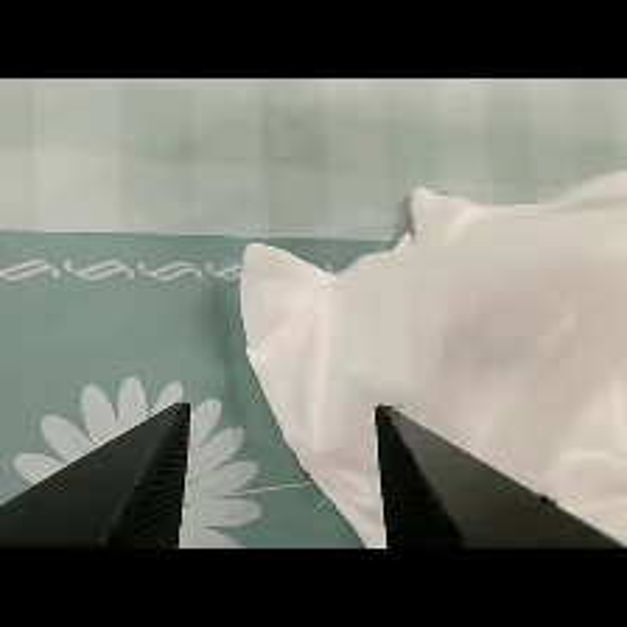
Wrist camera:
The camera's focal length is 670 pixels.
<question>In terms of distance to the camera, which is greater: the point at (43, 298) or the point at (440, 362)?
A) the point at (43, 298)
B) the point at (440, 362)</question>
<answer>B)</answer>
<question>Straight-line distance, the point at (440, 362) to the point at (43, 298)?
A) 0.224 m
B) 0.455 m</question>
<answer>A)</answer>
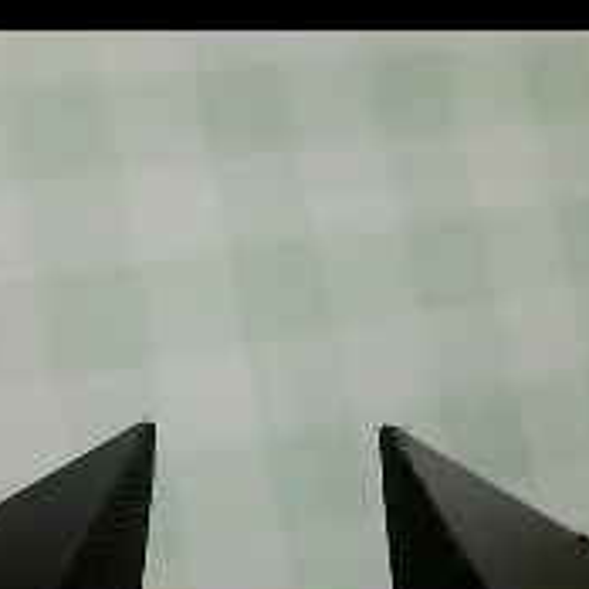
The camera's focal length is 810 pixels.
<question>Straight-line distance, the point at (384, 577) to the point at (580, 445)?
A) 0.165 m
B) 0.369 m
C) 0.247 m
D) 0.111 m</question>
<answer>D)</answer>
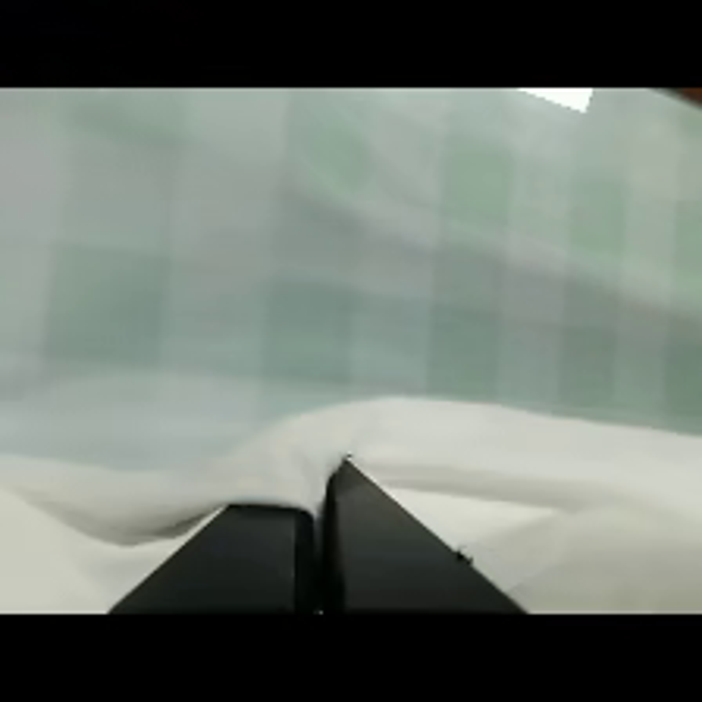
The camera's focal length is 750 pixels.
<question>Straight-line distance, the point at (437, 393) to the point at (424, 396)?</question>
<answer>0.007 m</answer>
